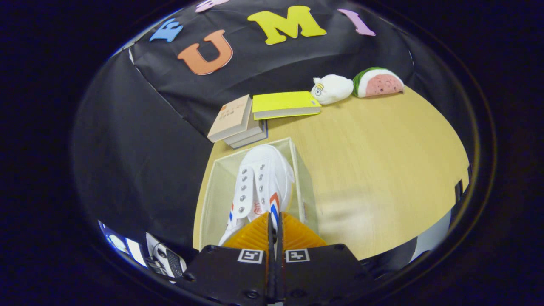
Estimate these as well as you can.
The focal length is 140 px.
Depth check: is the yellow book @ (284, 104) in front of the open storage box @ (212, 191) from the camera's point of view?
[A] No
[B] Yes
A
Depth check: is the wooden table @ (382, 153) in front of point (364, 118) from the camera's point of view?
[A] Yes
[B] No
A
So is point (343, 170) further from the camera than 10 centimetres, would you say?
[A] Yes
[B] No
A
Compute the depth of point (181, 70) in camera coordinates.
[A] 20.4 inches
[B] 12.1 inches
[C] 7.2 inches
A
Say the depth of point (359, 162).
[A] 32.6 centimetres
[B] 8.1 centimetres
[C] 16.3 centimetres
A
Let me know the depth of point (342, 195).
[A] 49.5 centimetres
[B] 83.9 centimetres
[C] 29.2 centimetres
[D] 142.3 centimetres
C
